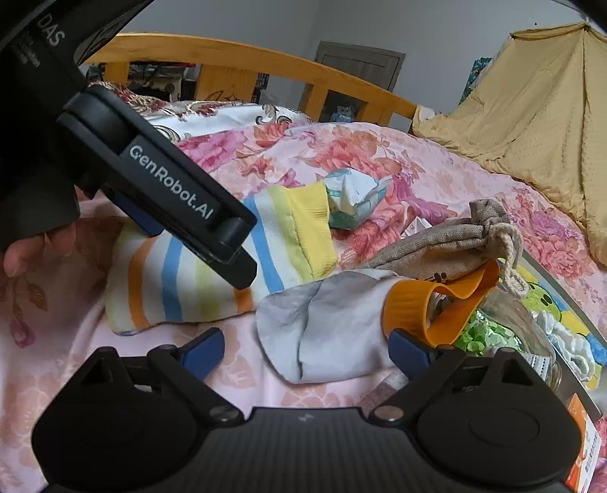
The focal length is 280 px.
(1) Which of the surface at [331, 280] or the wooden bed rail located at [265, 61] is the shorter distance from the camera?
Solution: surface at [331, 280]
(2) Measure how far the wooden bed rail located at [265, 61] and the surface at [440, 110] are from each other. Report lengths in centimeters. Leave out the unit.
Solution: 121.9
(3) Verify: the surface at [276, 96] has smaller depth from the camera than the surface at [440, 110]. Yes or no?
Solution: no
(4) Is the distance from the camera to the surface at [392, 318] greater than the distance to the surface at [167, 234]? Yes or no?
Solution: no
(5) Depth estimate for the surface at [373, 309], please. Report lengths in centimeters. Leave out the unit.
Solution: 17.5
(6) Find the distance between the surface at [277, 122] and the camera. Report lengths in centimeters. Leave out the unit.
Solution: 43.1
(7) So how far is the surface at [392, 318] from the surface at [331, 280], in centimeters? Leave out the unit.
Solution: 4.5
